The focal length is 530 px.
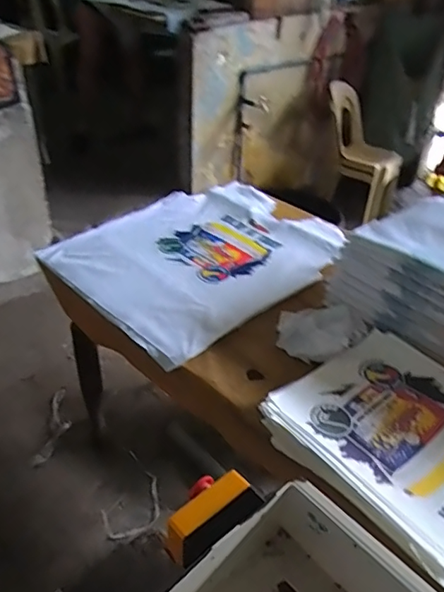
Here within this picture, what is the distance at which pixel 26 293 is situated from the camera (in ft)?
7.785

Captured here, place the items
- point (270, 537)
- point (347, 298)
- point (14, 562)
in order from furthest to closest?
1. point (14, 562)
2. point (347, 298)
3. point (270, 537)

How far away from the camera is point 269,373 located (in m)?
1.039

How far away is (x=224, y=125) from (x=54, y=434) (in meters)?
1.830

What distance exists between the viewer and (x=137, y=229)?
1401mm

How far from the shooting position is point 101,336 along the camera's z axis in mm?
1337

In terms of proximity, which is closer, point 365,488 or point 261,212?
point 365,488

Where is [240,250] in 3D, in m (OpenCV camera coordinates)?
(0.049, -0.120, 1.409)

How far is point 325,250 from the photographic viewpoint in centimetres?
141.4

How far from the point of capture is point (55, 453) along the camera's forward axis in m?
1.678

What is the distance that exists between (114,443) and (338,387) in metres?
0.991

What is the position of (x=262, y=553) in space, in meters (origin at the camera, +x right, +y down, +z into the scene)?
(0.052, 0.333, 0.673)

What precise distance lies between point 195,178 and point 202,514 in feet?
8.008

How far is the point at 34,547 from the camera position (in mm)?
1457

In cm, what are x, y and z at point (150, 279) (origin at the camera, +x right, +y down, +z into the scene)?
(-17.4, -4.1, 127.9)

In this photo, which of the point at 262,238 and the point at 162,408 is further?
the point at 162,408

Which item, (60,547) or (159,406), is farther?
(159,406)

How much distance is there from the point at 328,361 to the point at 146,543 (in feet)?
2.588

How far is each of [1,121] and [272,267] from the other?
52.43 inches

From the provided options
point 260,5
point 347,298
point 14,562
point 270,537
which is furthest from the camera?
point 260,5

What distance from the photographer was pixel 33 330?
2.134 m

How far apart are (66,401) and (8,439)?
240mm

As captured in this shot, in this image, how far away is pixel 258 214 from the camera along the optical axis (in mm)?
1509
